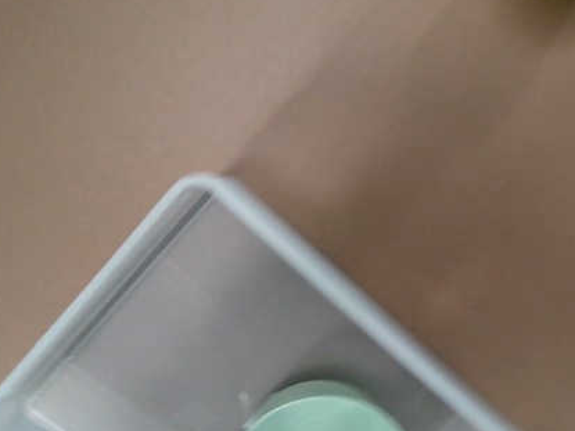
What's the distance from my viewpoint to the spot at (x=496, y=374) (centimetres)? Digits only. 37.5
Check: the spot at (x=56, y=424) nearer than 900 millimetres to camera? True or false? true
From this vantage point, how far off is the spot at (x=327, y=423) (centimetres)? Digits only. 37.6
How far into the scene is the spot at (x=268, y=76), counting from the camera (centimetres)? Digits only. 33.9
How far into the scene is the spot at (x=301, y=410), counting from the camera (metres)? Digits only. 0.373
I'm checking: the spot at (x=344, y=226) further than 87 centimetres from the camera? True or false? false
